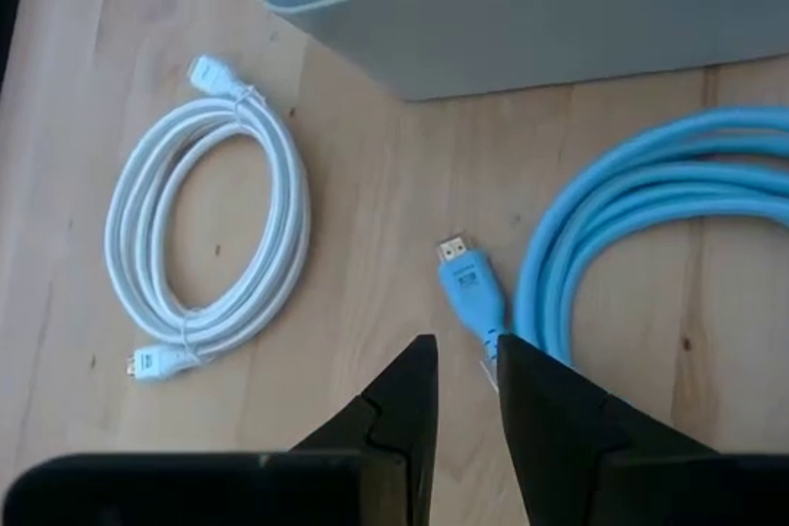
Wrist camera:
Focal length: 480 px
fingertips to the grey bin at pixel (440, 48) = 112 mm
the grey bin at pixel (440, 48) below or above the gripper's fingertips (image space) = above
